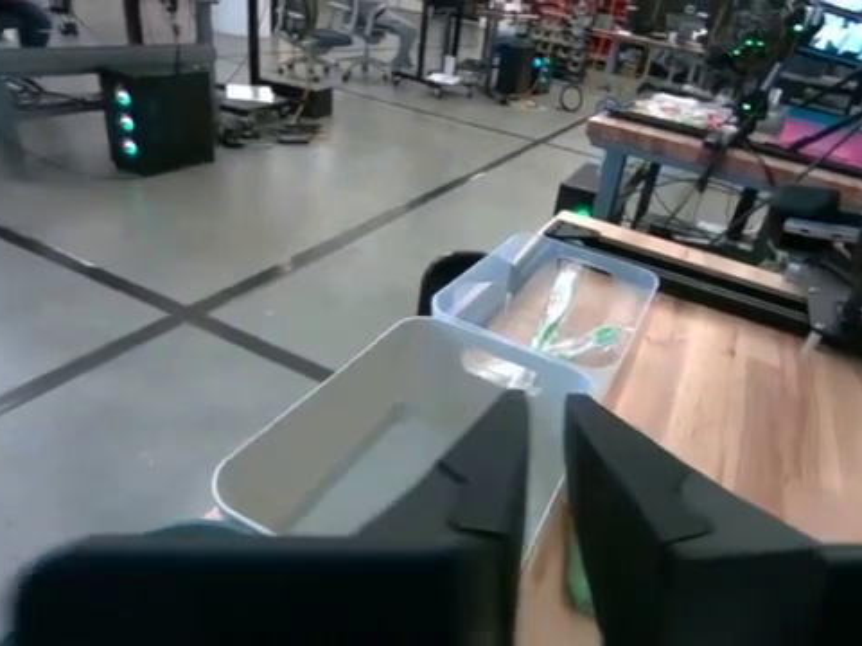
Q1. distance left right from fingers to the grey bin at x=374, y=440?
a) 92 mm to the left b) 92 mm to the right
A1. a

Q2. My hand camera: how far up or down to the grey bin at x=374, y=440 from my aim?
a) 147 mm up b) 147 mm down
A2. b

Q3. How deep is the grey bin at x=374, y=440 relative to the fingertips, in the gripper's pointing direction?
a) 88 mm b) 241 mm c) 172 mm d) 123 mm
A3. b

